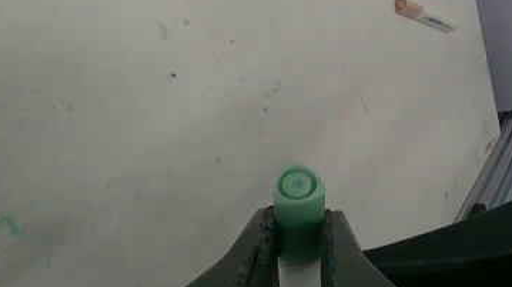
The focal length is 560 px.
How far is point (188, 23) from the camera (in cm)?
26.2
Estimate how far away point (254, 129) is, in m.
0.298
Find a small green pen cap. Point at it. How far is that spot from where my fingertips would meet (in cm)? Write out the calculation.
Where the fingertips would meet: pixel (304, 216), depth ≈ 14.8 cm
Small green pen cap: pixel (300, 194), depth ≈ 13.0 cm
Forward = object depth - fingertip depth = 13.0 - 14.8 = -1.8 cm
Right of the fingertips ≈ 0.0 cm
Down from the fingertips ≈ -0.8 cm
Straight-line distance = √(forward² + right² + down²) = √((-1.8)² + 0.0² + (-0.8)²) = 2.0 cm
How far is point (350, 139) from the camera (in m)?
0.383
